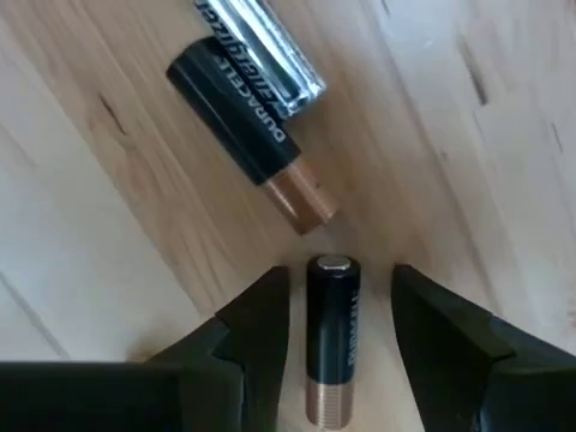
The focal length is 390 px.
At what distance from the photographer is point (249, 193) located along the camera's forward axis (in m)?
0.088

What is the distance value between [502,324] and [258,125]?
5.9cm

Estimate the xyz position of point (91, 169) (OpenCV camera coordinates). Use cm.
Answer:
(-4.3, -1.0, 8.7)

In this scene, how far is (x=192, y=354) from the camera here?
61 mm

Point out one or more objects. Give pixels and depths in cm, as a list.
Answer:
- black-and-copper cylindrical battery [331,336]: 9.2 cm

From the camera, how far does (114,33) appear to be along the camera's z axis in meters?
0.078

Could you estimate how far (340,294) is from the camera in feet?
0.291

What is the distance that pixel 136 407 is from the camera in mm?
36

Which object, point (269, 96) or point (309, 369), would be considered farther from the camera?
point (309, 369)

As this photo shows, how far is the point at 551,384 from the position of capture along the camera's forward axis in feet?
0.146

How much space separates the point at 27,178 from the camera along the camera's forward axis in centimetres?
8.8

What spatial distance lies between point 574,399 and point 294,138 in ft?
0.209

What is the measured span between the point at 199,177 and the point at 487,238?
0.224 ft

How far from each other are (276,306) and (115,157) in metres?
0.048

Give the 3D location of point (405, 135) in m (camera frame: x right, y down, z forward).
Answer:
(0.025, -0.017, 0.083)

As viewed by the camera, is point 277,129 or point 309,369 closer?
point 277,129

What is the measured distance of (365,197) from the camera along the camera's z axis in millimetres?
88
